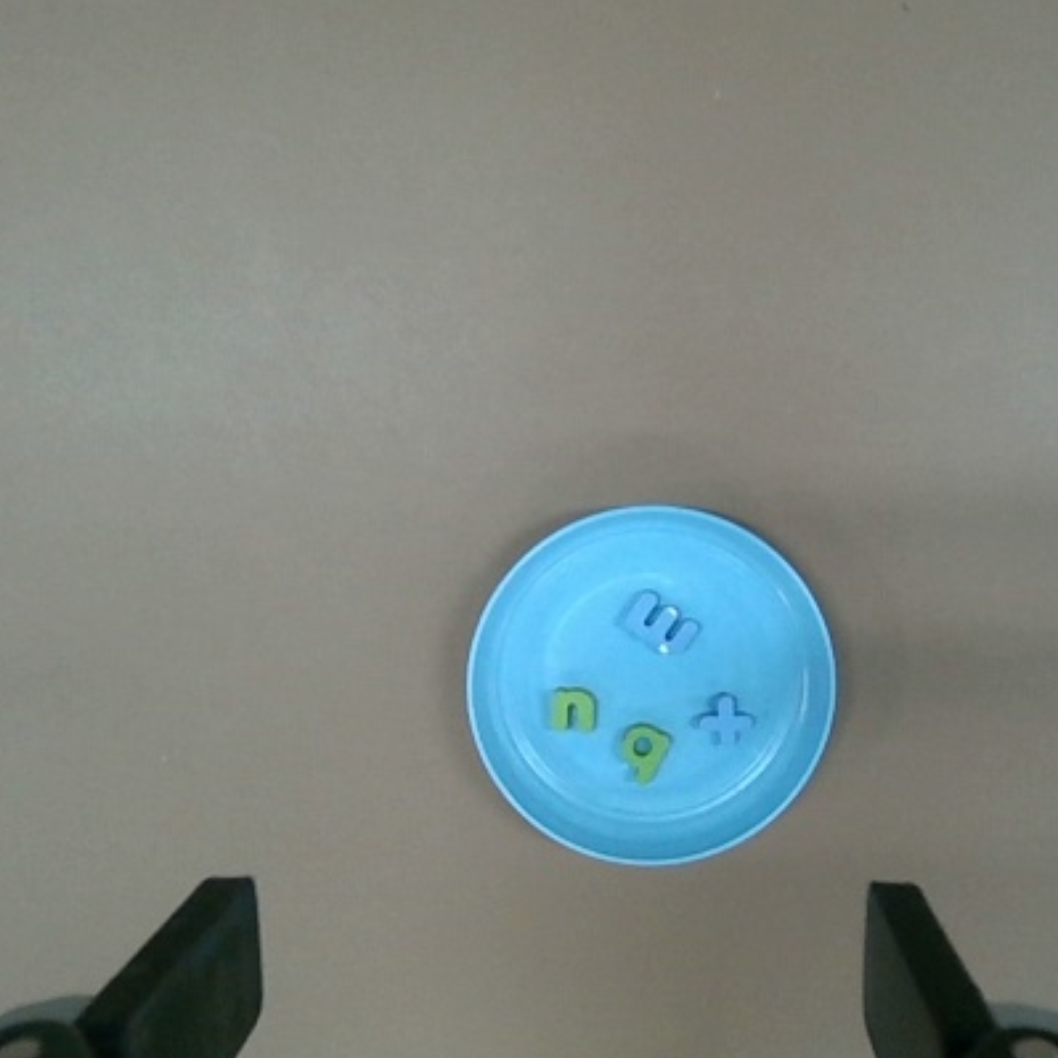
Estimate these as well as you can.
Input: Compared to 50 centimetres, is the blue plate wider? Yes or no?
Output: No.
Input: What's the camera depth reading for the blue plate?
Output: Estimated at 57.6 centimetres.
